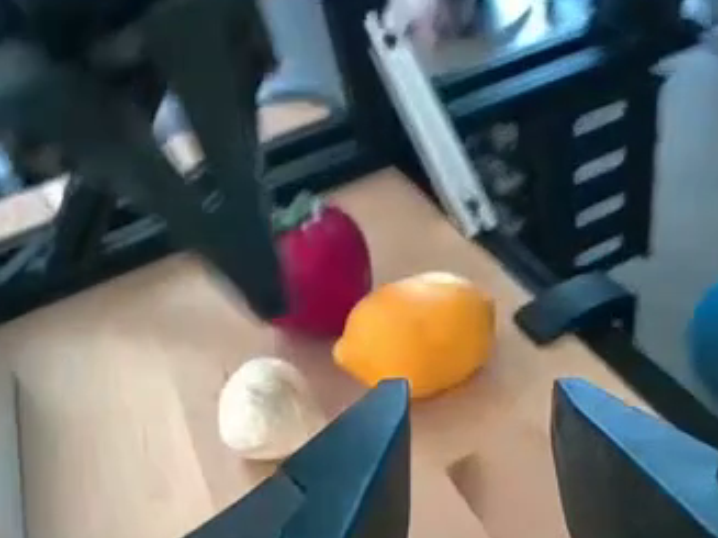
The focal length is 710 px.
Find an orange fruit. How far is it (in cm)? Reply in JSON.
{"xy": [418, 332], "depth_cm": 30.9}
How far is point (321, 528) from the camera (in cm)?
6.3
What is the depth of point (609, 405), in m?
0.095
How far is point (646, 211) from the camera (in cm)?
58.4
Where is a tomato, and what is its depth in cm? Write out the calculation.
Position in the image: (326, 258)
Opposite edges: (320, 339), (328, 205)
Size in pixels = √((328 − 320)² + (339 − 205)²) = 134 px
Actual size ≈ 7.0 cm
Distance = focal length × actual size ÷ size in pixels = 710 × 7.0 ÷ 134 = 37.1 cm
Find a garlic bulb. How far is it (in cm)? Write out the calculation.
Position in the image: (266, 407)
Opposite edges: (225, 442), (303, 378)
Size in pixels = √((303 − 225)² + (442 − 378)²) = 101 px
Actual size ≈ 4.3 cm
Distance = focal length × actual size ÷ size in pixels = 710 × 4.3 ÷ 101 = 30.2 cm
